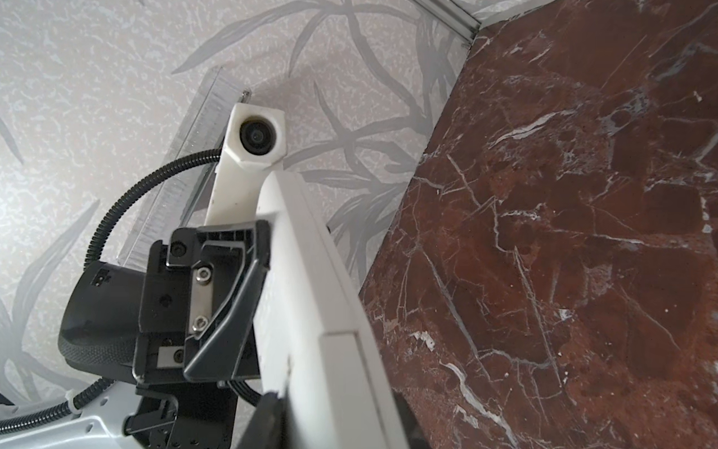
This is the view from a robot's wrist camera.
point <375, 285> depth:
67.2 centimeters
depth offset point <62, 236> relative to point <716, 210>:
30.5 centimeters
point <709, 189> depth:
30.5 centimeters
